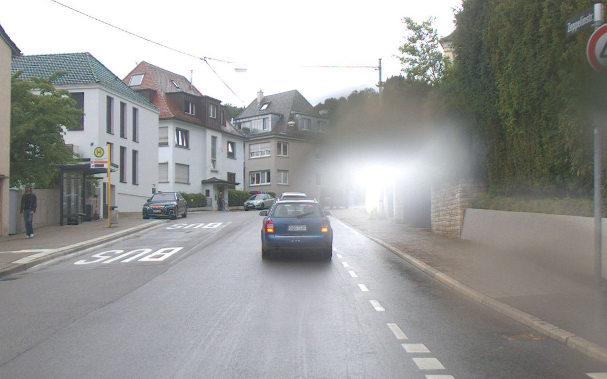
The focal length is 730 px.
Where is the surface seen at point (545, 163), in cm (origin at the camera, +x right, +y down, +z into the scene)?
(544, -56, 1634)

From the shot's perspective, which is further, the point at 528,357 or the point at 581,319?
the point at 581,319

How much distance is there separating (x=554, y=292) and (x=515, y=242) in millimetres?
6838

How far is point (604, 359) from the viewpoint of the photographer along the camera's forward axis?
7.54 meters

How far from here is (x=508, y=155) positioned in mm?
19071

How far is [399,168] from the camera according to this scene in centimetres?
3480

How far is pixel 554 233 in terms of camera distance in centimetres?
1489

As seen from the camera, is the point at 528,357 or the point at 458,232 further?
the point at 458,232

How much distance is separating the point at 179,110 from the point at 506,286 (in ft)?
186

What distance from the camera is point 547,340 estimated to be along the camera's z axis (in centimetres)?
803

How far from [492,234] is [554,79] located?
17.6ft

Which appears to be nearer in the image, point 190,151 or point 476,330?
point 476,330

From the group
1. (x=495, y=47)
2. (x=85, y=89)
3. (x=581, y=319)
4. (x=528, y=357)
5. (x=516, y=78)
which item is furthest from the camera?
(x=85, y=89)

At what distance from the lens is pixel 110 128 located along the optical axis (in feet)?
157

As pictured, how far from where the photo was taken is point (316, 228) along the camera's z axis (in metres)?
16.6

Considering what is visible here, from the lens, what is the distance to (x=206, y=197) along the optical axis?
6712cm

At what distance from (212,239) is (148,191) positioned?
31.2 meters

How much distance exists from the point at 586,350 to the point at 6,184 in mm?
24700

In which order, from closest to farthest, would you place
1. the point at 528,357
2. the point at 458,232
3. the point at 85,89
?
1. the point at 528,357
2. the point at 458,232
3. the point at 85,89

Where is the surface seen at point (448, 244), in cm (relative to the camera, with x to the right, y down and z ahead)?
(392, 143, 1966)

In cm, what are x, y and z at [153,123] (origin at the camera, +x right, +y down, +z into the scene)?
(-1130, -479, 5499)

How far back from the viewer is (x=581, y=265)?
13351 millimetres

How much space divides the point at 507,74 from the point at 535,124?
158cm
